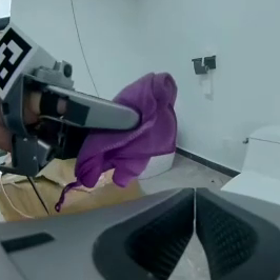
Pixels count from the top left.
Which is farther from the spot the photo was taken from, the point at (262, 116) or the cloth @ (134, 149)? the point at (262, 116)
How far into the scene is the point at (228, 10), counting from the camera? 75.4 centimetres
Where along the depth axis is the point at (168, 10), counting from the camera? 126.0 centimetres
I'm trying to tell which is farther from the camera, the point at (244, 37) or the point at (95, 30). the point at (95, 30)
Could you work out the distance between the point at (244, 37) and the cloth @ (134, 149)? 111.1 centimetres
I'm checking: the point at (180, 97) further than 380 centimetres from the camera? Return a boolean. false
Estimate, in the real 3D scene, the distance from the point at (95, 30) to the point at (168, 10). 87.1 centimetres
